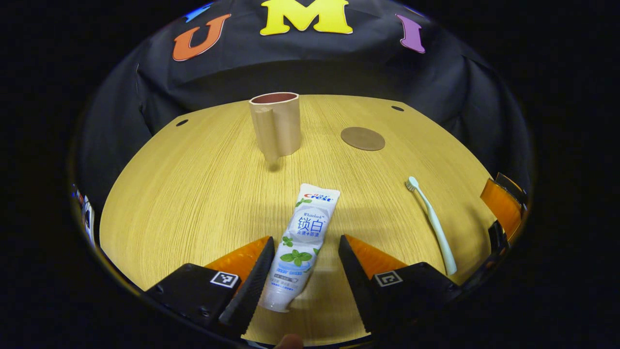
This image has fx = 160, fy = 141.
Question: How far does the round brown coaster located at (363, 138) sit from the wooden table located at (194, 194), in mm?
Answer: 308 mm

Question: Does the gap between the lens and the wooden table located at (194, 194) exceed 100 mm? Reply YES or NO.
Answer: YES

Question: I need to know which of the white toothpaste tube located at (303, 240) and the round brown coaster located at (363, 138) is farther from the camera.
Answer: The round brown coaster

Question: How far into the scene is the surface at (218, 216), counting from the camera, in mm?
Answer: 158 mm

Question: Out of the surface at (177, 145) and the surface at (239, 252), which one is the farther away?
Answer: The surface at (177, 145)

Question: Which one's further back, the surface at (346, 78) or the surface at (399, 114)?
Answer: The surface at (346, 78)

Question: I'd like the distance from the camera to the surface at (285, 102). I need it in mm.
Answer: 178 mm

